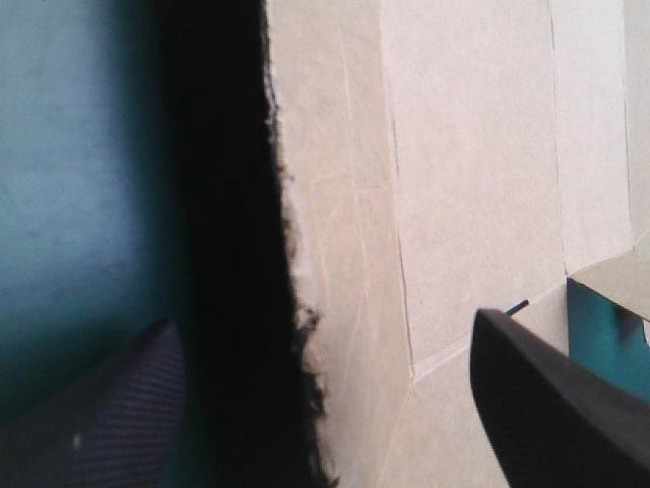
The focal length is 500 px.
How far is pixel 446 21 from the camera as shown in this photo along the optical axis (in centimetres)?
23.0

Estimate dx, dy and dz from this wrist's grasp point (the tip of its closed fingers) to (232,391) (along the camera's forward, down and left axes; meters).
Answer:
(0.032, 0.021, 0.028)

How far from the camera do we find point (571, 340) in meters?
0.353

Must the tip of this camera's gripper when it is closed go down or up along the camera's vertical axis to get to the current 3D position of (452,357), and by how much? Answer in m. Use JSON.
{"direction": "down", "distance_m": 0.035}

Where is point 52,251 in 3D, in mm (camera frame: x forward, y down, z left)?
(116, 7, 61)

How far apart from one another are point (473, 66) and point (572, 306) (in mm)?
198

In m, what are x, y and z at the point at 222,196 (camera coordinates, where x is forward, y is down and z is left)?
(0.146, -0.006, 0.028)

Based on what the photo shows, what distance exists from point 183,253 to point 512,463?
0.308 feet

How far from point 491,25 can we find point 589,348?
0.840 ft

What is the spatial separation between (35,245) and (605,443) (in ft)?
0.375

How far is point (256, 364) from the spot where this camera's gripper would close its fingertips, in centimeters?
4.3

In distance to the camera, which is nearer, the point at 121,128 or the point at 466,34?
the point at 121,128

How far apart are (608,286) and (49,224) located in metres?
0.344

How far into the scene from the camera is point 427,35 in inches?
8.65

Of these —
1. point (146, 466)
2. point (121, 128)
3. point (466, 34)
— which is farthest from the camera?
point (466, 34)

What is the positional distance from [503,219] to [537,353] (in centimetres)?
19.5

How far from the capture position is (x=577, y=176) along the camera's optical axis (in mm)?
354

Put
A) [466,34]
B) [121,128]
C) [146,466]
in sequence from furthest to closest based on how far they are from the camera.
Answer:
[466,34] > [121,128] > [146,466]

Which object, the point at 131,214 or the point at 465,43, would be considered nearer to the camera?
the point at 131,214

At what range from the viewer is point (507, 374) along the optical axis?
0.325 feet

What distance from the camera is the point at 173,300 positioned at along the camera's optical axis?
0.454 ft

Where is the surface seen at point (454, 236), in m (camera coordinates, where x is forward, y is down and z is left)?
(0.242, 0.008, -0.064)

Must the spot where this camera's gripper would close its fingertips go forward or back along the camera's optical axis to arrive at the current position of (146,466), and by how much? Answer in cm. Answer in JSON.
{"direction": "back", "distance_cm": 2.2}

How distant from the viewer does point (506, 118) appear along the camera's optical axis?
275 mm

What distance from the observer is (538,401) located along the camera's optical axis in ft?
0.286

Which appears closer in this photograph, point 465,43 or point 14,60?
point 14,60

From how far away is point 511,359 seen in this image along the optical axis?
9.7 centimetres
